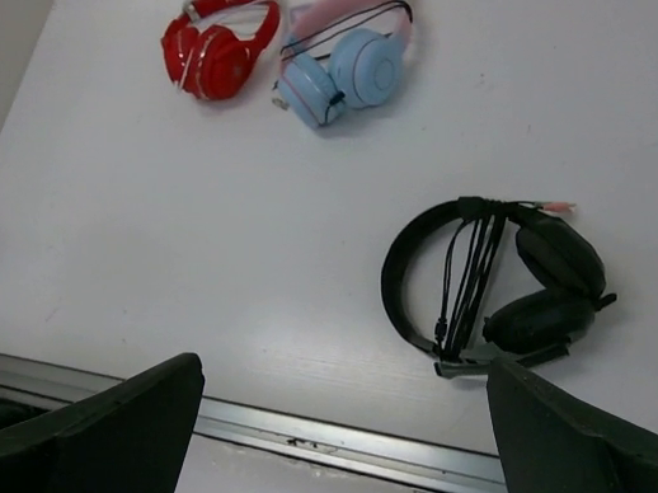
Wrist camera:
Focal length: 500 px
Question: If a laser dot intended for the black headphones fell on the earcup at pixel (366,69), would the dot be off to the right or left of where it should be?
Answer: left

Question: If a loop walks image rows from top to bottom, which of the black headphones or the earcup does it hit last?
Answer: the black headphones

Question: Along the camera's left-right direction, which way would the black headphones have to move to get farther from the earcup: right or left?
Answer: right

